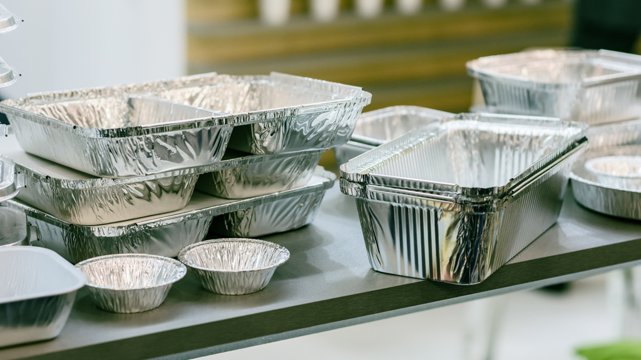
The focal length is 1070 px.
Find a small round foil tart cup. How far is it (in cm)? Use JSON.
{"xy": [233, 264], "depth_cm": 71.2}
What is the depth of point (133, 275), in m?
0.673
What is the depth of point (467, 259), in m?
0.693
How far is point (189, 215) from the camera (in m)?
0.710
